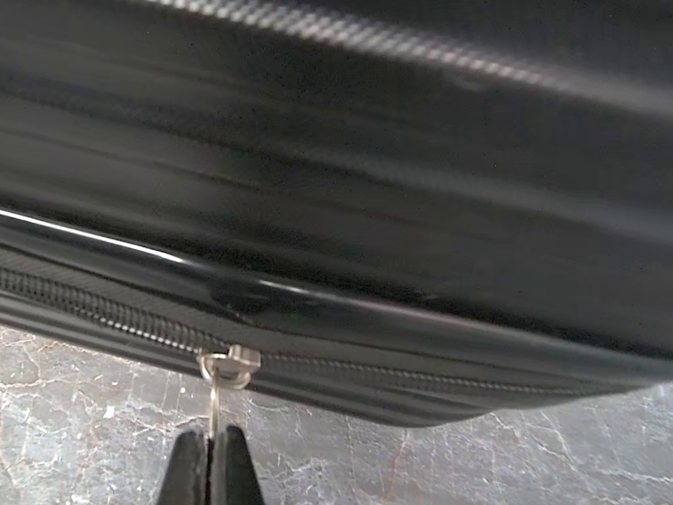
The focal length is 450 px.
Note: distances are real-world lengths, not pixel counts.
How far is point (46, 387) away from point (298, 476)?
11.4 centimetres

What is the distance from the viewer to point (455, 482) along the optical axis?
22.0 centimetres

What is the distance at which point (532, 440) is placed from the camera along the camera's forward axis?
243 mm

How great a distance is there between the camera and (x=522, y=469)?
9.24 inches

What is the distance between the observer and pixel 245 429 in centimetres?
19.7

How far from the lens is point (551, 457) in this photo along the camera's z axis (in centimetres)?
24.2

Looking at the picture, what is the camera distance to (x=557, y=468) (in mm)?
241

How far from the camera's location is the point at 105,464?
6.67 inches

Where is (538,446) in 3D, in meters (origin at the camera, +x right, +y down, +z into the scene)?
(0.085, 0.081, 0.243)

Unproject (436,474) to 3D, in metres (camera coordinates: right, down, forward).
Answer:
(0.039, 0.088, 0.219)

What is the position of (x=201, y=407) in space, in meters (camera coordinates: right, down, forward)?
(-0.060, 0.064, 0.194)

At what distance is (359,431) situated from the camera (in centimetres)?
21.5

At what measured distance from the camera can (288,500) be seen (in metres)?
0.191
